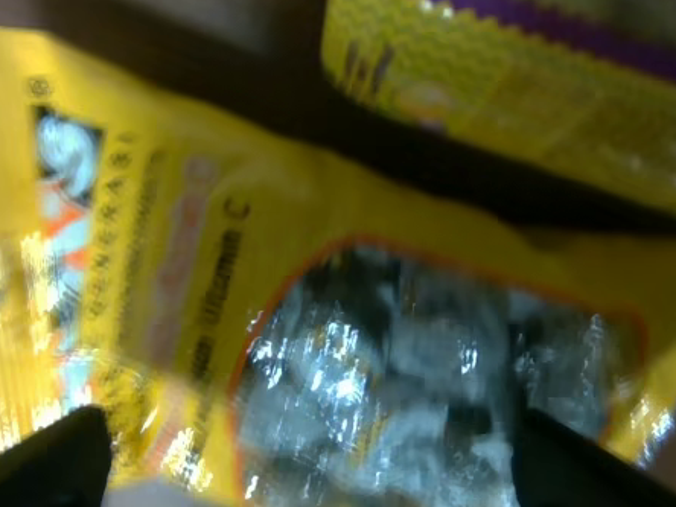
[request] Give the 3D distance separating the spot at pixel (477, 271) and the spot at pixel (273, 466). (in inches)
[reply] 2.4
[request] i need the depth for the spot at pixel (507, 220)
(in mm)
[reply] 115
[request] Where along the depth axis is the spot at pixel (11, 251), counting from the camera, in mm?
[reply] 100
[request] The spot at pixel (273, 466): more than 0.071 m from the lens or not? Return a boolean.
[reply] True
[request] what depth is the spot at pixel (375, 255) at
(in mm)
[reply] 91
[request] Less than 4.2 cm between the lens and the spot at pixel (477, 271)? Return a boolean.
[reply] False
